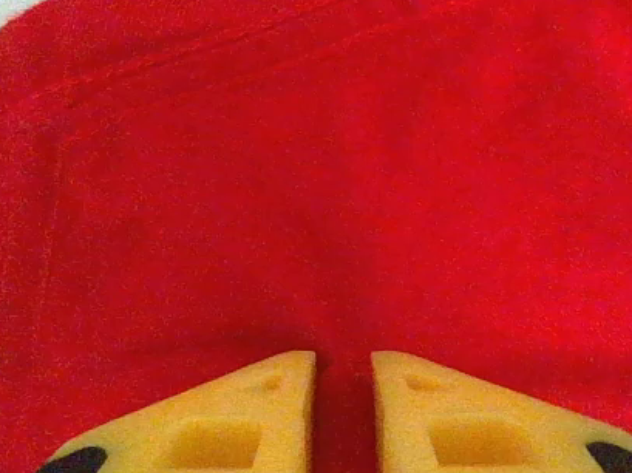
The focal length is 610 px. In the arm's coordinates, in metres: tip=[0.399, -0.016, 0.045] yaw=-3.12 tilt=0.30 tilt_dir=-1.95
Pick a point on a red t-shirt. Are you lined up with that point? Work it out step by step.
Red t-shirt: at (441, 122)
Going straight down, the gripper lands at: (333, 338)
Offset right in the picture ≈ 0.020 m
Offset up in the picture ≈ 0.038 m
Picture right, in the arm's axes = (cos(yaw), sin(yaw)) = (cos(-3.12), sin(-3.12)) = (-1.000, -0.022)
Picture up, in the arm's axes = (-sin(yaw), cos(yaw)) = (0.022, -1.000)
Move = offset right · picture right + offset up · picture up = 0.020 · (-1.000, -0.022) + 0.038 · (0.022, -1.000) = (-0.019, -0.038) m
New position = tip + move = (0.399, -0.016) + (-0.019, -0.038) = (0.380, -0.054) m
Length of the move = √((-0.019)² + (-0.038)²) = 0.042 m
Lined up (within 0.02 m)? 0.042 ≥ 0.02, so no
